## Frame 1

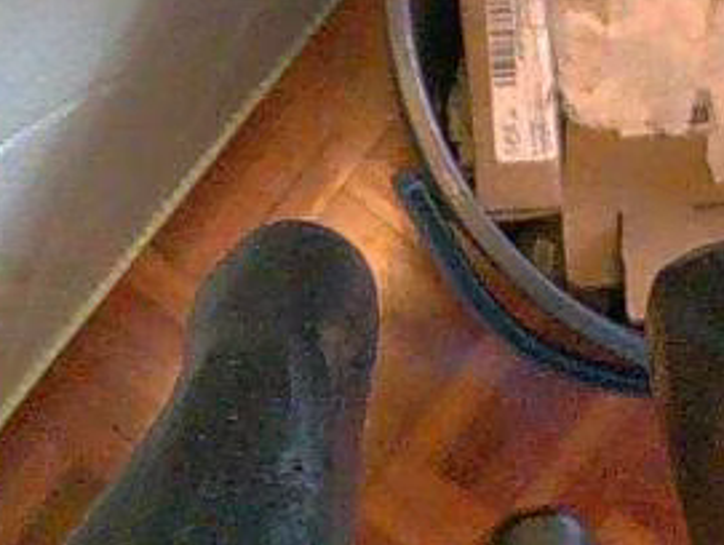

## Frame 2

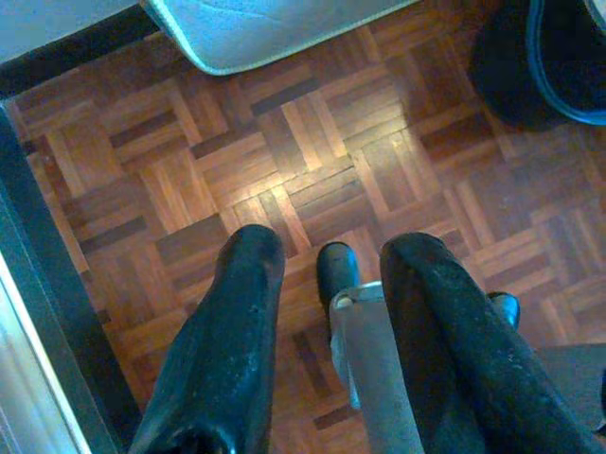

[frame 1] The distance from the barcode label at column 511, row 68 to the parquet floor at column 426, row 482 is 27 cm.
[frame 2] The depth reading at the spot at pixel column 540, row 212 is 66 cm.
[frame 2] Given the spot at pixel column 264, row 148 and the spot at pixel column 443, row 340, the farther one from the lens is the spot at pixel column 264, row 148.
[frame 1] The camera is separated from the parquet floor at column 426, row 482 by 65 cm.
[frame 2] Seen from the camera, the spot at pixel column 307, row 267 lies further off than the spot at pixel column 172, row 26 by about 21 cm.
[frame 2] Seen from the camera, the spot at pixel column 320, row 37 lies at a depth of 64 cm.
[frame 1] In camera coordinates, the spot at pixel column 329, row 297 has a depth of 9 cm.
